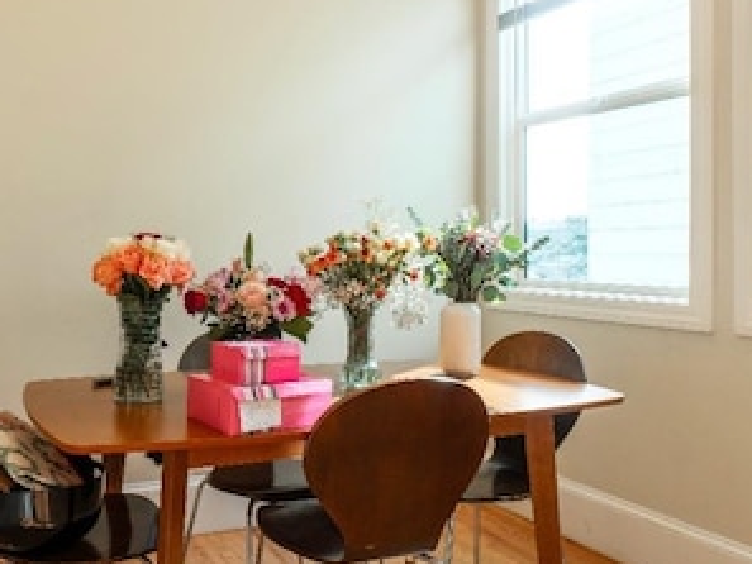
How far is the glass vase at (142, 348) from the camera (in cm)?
202.5
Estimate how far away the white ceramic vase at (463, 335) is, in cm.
230.4
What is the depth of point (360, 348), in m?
2.205
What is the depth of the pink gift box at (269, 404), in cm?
177.1
